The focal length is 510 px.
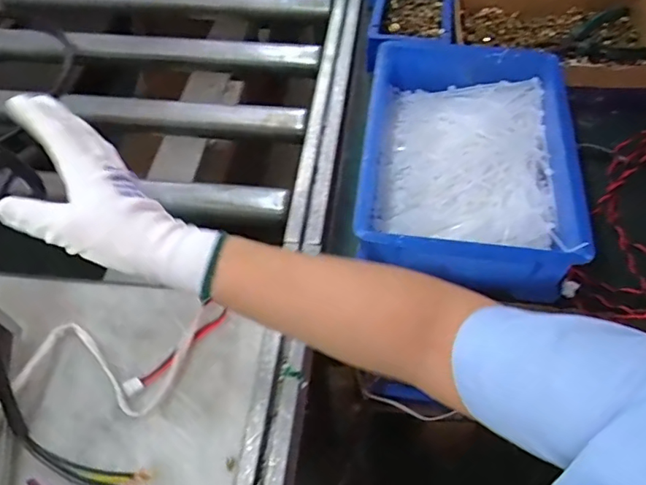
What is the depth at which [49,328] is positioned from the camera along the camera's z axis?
0.513m

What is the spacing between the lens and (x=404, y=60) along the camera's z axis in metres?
0.606

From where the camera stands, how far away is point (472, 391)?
1.043 ft

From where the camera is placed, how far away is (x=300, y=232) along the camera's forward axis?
570mm

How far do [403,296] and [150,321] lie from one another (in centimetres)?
28.6

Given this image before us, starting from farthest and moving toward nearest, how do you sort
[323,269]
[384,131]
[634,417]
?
[384,131], [323,269], [634,417]

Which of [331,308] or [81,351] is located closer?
[331,308]

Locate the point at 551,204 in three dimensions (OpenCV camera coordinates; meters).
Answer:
(0.228, -0.038, 0.502)

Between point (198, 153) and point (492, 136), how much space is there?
0.599 m

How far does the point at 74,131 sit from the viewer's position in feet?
1.285

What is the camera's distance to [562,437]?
0.271 meters

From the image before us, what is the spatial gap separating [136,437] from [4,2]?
0.903 meters

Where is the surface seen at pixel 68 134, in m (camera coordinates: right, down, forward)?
(-0.186, -0.079, 0.383)

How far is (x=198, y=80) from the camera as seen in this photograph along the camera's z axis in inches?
43.52

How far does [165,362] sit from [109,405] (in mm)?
59

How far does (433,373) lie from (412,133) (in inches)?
11.85

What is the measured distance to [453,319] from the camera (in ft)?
1.131

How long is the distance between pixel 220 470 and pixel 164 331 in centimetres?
14.7

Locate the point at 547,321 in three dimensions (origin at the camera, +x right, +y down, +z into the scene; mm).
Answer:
(137, 48, 307)

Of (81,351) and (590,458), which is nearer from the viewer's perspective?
(590,458)

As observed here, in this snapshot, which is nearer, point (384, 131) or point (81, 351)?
point (81, 351)

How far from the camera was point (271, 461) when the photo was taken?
1.428 feet

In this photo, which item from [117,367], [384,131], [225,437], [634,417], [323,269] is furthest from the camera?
[384,131]
